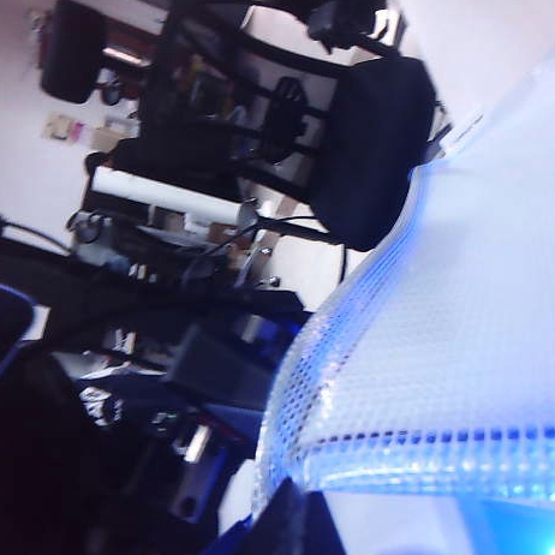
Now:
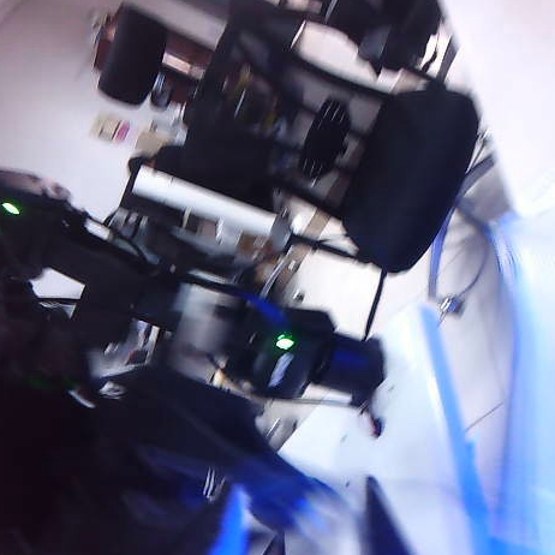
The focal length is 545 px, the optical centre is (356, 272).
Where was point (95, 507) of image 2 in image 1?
on the gripper
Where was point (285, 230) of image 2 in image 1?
[251, 214]
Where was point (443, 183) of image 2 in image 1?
[407, 155]
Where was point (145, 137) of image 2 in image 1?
[101, 134]
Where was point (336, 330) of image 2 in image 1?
[306, 308]
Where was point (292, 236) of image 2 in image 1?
[260, 222]
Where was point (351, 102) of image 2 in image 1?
[306, 81]
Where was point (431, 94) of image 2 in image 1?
[386, 60]
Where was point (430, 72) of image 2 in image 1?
[383, 42]
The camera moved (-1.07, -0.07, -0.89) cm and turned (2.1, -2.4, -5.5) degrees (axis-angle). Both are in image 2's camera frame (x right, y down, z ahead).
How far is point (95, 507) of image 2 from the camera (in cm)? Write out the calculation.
In image 1: it moves with the camera, so can't triangulate
Estimated depth: about 19.2 cm
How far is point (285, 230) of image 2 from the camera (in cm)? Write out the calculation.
In image 1: (251, 214)
Lens distortion: small
Corrected for the turn = (251, 214) rotated by (-2.1, 2.4, 5.5) degrees = (280, 226)
Parallax in x = 280 - 285 = -5 px, too small to triangulate
Estimated depth: about 144.5 cm
